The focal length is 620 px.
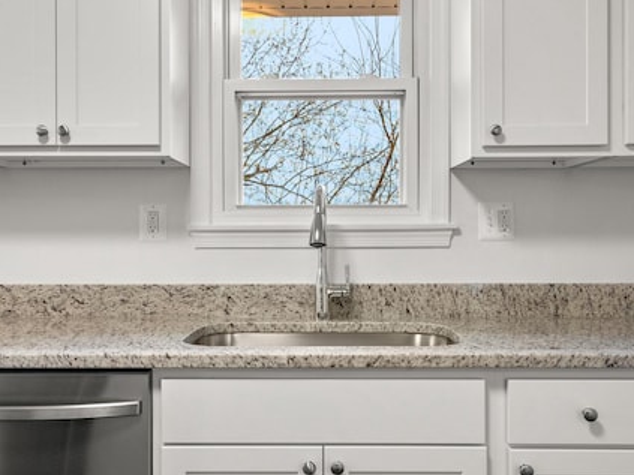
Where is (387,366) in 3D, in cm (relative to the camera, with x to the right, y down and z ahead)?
(16, 30, 143)

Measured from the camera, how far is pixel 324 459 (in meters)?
1.43

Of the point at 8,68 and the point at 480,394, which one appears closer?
the point at 480,394

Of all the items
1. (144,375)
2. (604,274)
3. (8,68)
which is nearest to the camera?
(144,375)

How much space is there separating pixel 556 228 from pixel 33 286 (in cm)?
174

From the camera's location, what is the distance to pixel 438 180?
2.08 metres

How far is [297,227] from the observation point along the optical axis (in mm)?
2076

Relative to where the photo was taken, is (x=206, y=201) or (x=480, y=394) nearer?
(x=480, y=394)

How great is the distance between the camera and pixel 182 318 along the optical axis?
1986mm

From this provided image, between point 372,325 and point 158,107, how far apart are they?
930mm

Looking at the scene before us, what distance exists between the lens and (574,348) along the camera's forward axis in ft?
4.83

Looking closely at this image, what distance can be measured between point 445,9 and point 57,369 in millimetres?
1594

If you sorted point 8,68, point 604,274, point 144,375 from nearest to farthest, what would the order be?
point 144,375, point 8,68, point 604,274

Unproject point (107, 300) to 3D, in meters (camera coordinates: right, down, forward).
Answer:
(-0.69, 0.21, 2.05)

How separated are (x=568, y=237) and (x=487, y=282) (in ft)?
1.01

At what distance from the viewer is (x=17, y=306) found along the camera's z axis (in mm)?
2041

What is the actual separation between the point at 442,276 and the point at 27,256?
139 cm

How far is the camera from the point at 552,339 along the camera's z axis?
5.25 feet

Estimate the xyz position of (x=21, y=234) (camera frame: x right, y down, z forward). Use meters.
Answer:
(-0.99, -0.01, 2.07)

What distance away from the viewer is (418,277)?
208cm

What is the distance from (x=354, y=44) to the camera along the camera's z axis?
7.14 ft

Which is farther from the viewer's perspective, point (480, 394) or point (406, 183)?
point (406, 183)

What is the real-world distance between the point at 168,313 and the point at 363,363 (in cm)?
86
